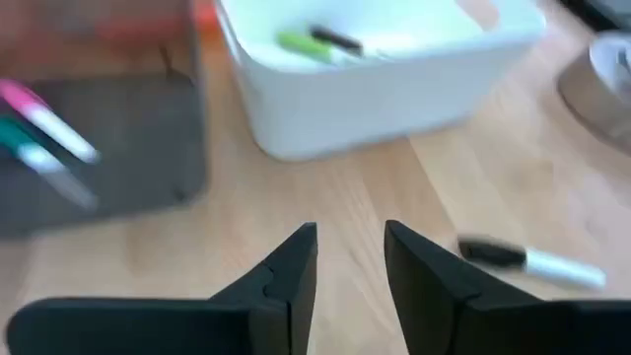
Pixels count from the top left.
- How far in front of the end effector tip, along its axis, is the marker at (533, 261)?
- About 6.4 cm.
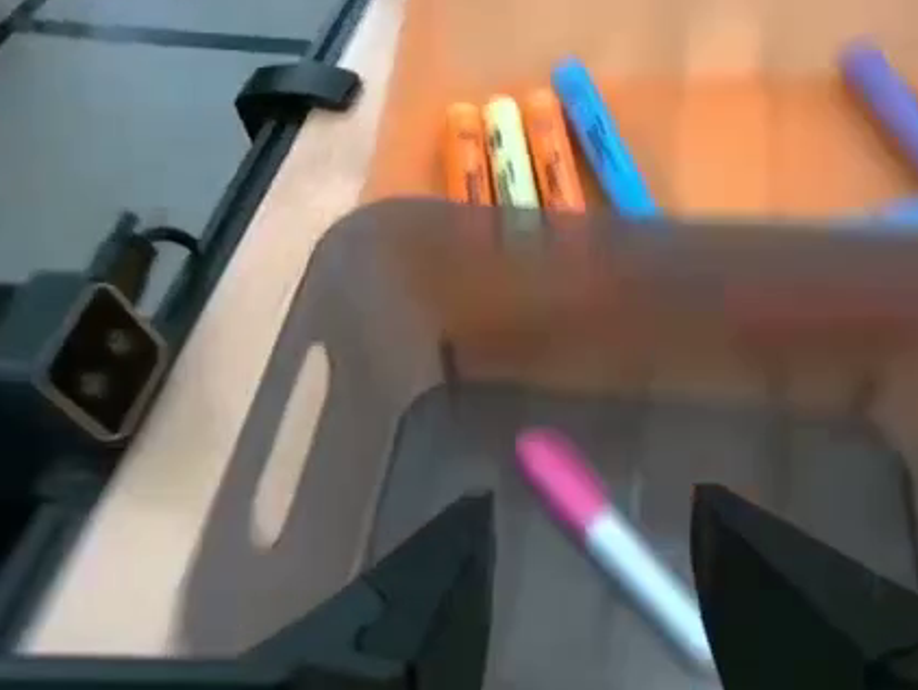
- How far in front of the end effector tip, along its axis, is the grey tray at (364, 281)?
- About 10.5 cm.
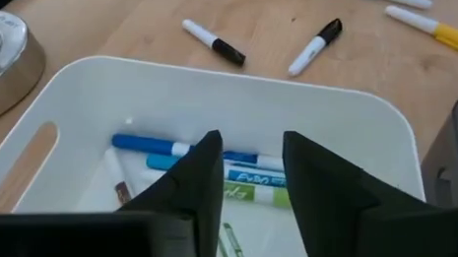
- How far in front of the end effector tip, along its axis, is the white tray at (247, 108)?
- About 8.2 cm.
